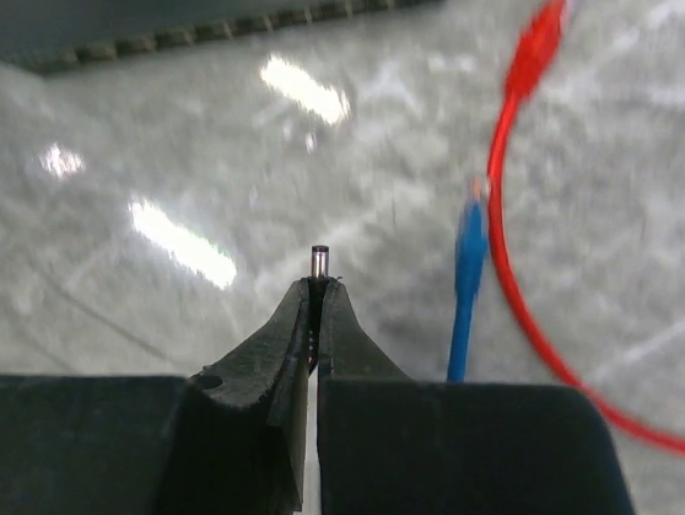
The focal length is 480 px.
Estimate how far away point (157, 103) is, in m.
0.19
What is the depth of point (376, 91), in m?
0.18
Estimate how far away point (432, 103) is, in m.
0.18
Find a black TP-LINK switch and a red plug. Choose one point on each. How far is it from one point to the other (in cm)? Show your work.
Black TP-LINK switch: at (65, 4), depth ~ 16.1 cm
Red plug: at (540, 41), depth ~ 16.9 cm
Difference in the image plane ~ 16.3 cm
Depth difference = 16.9 - 16.1 = 0.8 cm
Distance = sqrt(difference in the image plane**2 + depth difference**2) = sqrt(16.3**2 + 0.8**2) = 16.3 cm
